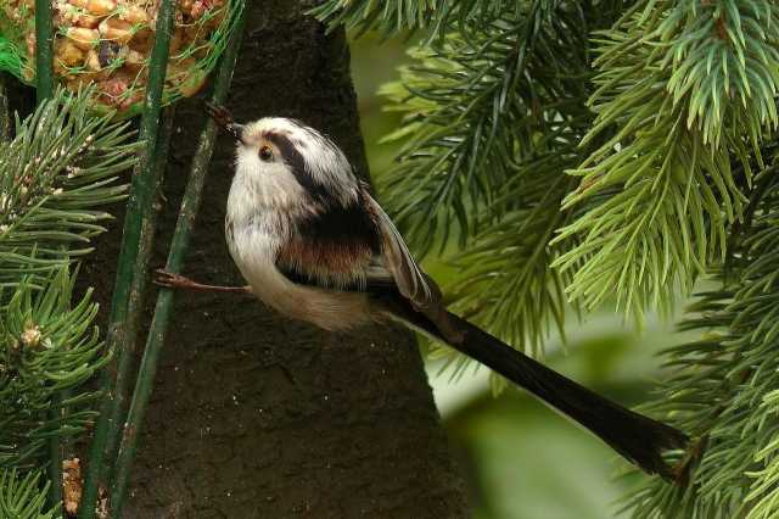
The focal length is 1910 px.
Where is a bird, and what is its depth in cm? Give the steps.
Pixel: (374, 272)
Edge pixels: (206, 107), (677, 476)
Size in the image = sqrt((677 - 206)**2 + (476 - 107)**2) = 598 px
Actual size ~ 13.5 cm
Depth = focal length * actual size / size in the image = 1910 * 13.5 / 598 = 43.1 cm
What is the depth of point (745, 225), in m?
0.395
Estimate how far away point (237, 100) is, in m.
0.439
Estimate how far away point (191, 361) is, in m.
0.422
